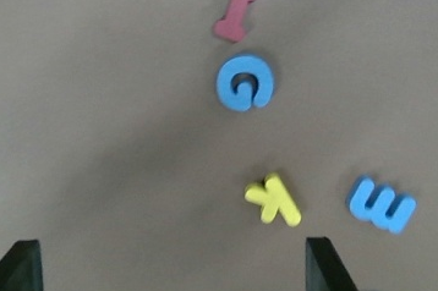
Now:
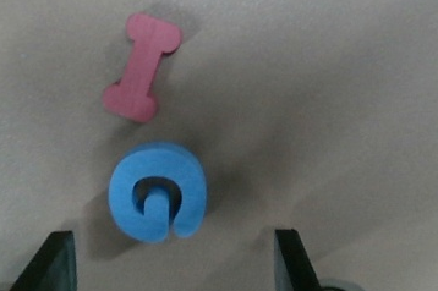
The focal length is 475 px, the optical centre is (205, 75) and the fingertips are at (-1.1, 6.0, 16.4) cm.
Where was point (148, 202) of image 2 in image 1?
[239, 87]
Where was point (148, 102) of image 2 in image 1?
[240, 29]
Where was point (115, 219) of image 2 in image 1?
[221, 97]
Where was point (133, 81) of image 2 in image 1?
[232, 18]
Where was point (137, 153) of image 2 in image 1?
[234, 59]
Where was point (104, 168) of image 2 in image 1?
[212, 69]
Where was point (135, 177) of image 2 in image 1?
[232, 73]
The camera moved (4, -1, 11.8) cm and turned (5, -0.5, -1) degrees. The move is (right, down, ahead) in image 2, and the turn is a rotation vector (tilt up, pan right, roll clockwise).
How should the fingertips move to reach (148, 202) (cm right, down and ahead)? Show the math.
In image 1: (239, 87)
Lens distortion: small
Corrected for the turn = (239, 87) rotated by (-5, 0.5, 1) degrees = (243, 129)
Parallax in x = 243 - 148 = 95 px
Pixels from centre = 243 - 205 = 38 px
Depth = (focal length * move right - pixels from centre * move ahead) / parallax = (475 * 4 - 38 * 11.8) / 95 = (1900 - 448.4) / 95 = 1451.6 / 95 = 15.3 cm
Right of the camera = (x - centre x) * depth / focal length = (148 - 205) * 15.3 / 475 = -1.8 cm
Down from the camera = (y - centre y) * depth / focal length = (202 - 75) * 15.3 / 475 = 4.1 cm
From the fingertips = (right, down, depth) - fingertips = (-1.8, 4.1, 15.3) - (-1.1, 6.0, 16.4) = (-0.7, -1.9, -1.1) cm
Between the fingers? no
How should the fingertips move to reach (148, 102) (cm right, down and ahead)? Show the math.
In image 1: (240, 29)
Lens distortion: small
Corrected for the turn = (240, 29) rotated by (-5, 0.5, 1) degrees = (244, 71)
Parallax in x = 244 - 148 = 96 px
Pixels from centre = 244 - 205 = 39 px
Depth = (focal length * move right - pixels from centre * move ahead) / parallax = (475 * 4 - 39 * 11.8) / 96 = (1900 - 460.2) / 96 = 1439.8 / 96 = 15.0 cm
Right of the camera = (x - centre x) * depth / focal length = (148 - 205) * 15.0 / 475 = -1.8 cm
Down from the camera = (y - centre y) * depth / focal length = (102 - 75) * 15.0 / 475 = 0.9 cm
From the fingertips = (right, down, depth) - fingertips = (-1.8, 0.9, 15.0) - (-1.1, 6.0, 16.4) = (-0.7, -5.1, -1.4) cm
Between the fingers? no
